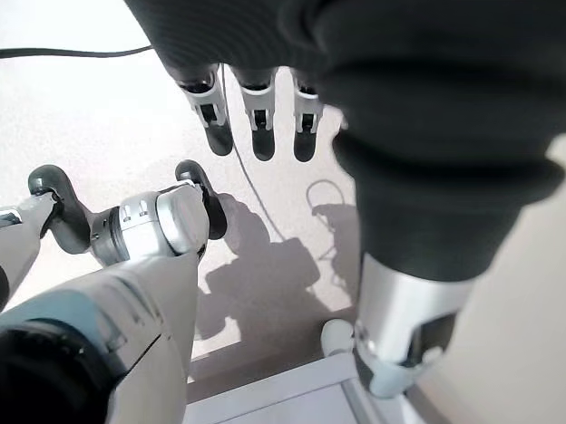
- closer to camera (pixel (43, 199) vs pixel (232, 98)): pixel (43, 199)
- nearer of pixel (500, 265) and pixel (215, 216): pixel (500, 265)
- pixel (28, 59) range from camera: 54.8 cm
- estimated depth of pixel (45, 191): 53.0 cm
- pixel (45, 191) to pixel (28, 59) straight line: 25.8 cm
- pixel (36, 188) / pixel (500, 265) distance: 82.8 cm
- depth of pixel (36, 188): 52.9 cm
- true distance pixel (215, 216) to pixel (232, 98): 25.9 cm
